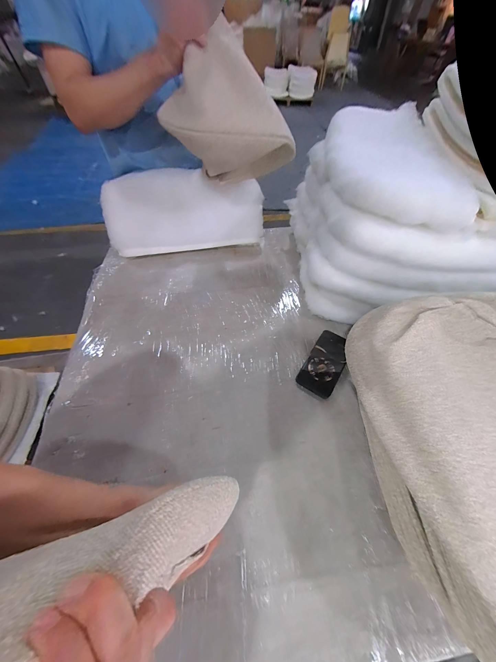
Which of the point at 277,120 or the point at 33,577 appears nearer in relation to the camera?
the point at 33,577

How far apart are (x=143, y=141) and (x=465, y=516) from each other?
0.947 m

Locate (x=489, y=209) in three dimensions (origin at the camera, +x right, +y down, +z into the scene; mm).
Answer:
(397, -200, 384)

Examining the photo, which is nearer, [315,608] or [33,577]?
[33,577]

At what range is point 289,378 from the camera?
1.735 feet

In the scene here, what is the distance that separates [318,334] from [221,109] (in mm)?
515

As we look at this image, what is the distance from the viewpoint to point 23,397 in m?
1.070

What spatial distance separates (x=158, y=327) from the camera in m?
0.608

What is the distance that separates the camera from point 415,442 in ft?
0.962

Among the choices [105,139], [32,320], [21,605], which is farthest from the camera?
[32,320]

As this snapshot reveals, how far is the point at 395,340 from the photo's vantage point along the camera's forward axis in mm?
364

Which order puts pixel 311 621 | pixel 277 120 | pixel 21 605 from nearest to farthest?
pixel 21 605, pixel 311 621, pixel 277 120

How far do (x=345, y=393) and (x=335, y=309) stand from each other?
0.673 ft

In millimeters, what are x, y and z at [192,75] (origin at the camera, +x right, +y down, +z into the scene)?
(-107, -492, 450)

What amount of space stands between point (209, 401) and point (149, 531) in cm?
34.6

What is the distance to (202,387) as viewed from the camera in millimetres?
517

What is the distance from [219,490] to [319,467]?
27.7 centimetres

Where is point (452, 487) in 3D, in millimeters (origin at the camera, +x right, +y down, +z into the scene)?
(225, 172, 256)

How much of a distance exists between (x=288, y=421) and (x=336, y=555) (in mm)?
206

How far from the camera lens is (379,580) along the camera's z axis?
0.349 meters

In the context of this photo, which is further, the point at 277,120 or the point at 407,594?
the point at 277,120

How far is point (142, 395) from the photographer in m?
0.502

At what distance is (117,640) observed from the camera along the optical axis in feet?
0.420
